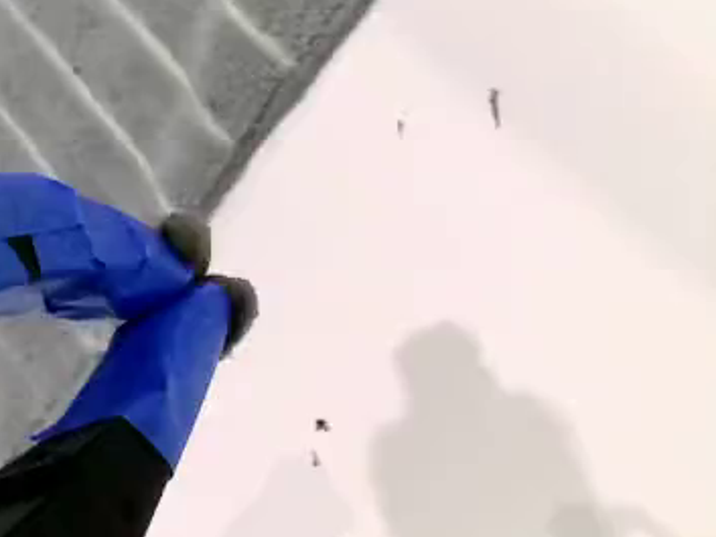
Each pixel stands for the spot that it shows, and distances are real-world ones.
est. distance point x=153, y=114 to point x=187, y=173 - 1.9 cm
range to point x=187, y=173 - 23.4 cm
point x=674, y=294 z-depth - 18.6 cm
